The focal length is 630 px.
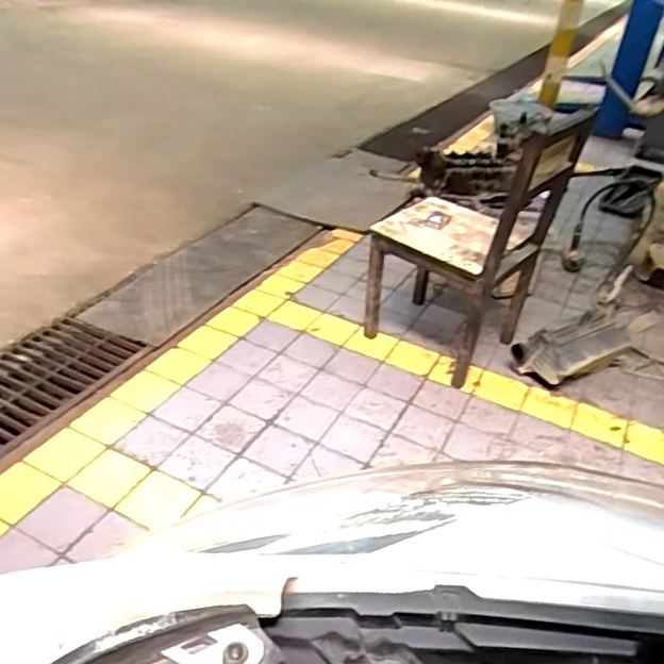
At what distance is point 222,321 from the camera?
216.5cm

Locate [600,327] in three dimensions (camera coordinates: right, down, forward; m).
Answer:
(0.831, -0.015, 1.956)

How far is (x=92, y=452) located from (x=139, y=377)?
0.316 m

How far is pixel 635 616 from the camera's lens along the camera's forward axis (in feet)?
1.231

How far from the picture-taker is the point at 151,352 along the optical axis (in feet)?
6.761

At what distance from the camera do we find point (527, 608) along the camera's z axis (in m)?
0.389

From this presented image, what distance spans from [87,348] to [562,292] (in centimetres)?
175.6

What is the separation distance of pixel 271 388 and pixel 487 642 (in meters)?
1.550

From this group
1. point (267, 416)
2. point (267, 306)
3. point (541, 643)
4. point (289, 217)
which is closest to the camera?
point (541, 643)

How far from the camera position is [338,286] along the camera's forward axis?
238.5 centimetres

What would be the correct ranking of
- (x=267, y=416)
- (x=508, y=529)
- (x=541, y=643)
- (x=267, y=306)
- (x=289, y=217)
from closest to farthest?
(x=541, y=643)
(x=508, y=529)
(x=267, y=416)
(x=267, y=306)
(x=289, y=217)

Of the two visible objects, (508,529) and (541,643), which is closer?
(541,643)

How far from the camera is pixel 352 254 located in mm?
2532

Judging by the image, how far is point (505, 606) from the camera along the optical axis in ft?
1.286

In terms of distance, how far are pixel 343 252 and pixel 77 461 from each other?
1.333 meters

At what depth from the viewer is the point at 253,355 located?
2027 millimetres

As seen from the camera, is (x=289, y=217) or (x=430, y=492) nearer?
(x=430, y=492)

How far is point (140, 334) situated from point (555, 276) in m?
1.622

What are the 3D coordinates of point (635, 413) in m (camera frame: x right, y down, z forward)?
(0.921, 0.247, 1.919)

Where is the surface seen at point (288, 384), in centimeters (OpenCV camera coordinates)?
(-13.1, 16.0, 192.3)

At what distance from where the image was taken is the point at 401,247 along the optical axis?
1817 millimetres

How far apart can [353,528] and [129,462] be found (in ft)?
4.210

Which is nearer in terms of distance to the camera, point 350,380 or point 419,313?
point 350,380
